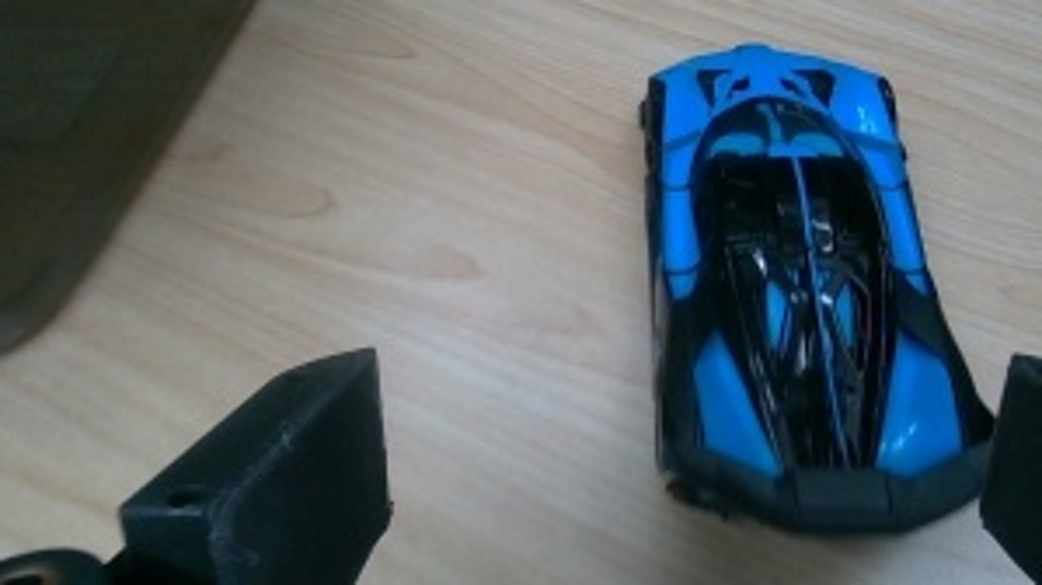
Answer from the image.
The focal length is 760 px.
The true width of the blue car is 2.5 inches.
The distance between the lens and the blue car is 5.9 inches.
